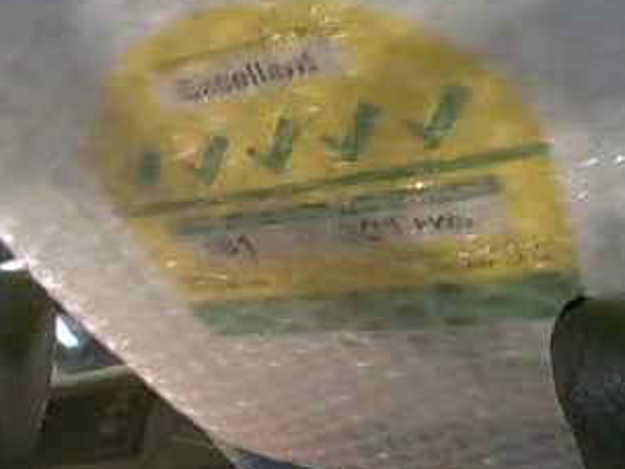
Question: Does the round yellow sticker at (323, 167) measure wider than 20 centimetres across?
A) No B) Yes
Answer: A) No

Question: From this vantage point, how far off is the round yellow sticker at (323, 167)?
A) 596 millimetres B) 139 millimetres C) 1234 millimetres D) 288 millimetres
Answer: B) 139 millimetres

